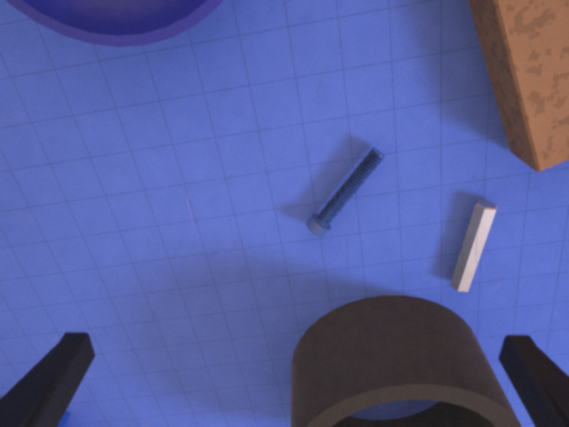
By how much does the camera's distance to the spot at column 96, row 300 exceed its distance to the bolt at column 343, row 194 in cm? A rough figure will do. Leave out the unit.
3

I'd like to know the distance between the bolt at column 343, row 194 and the spot at column 82, row 67. Give it in cm. A rough figure will do. Leave out the unit.
10

Say the depth of the spot at column 273, row 15. Give it in cm. A rough figure will do. Leave out the unit.
14

If you measured straight from the spot at column 380, row 276 to the spot at column 535, row 160 with a ruler, what would you get in cm? A rough figure will do. Leave out the unit.
8

From the spot at column 273, row 15, how far is the spot at column 112, row 353 in cm? A rough figure will do. Leave out the unit.
17

The spot at column 82, row 67 and the spot at column 112, row 353: which is further from the camera?
spot at column 112, row 353

